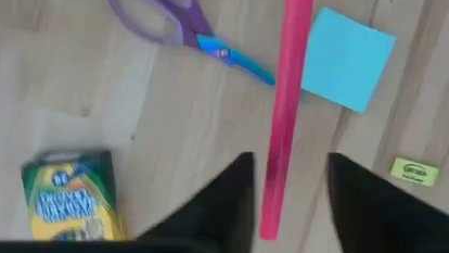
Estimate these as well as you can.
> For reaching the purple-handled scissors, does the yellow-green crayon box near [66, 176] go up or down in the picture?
up
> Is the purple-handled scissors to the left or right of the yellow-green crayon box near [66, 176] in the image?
right
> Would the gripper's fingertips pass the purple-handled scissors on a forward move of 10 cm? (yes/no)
No
